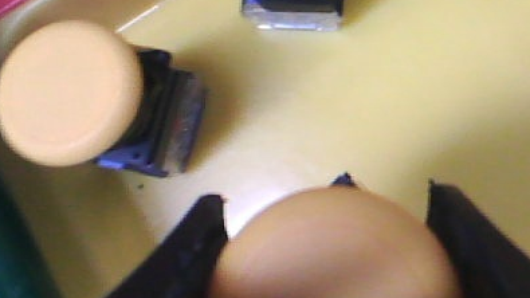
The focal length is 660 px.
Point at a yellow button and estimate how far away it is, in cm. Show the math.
Location: (71, 83)
Endpoints: (21, 154), (112, 32)
Size in pixels = √((112 - 21)² + (154 - 32)²) = 152 px
Physical size ≈ 3.8 cm
Distance = focal length · physical size / size in pixels = 660 · 3.8 / 152 = 16.5 cm
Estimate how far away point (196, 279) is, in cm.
8.6
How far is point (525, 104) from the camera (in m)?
0.24
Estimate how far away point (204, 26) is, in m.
0.26
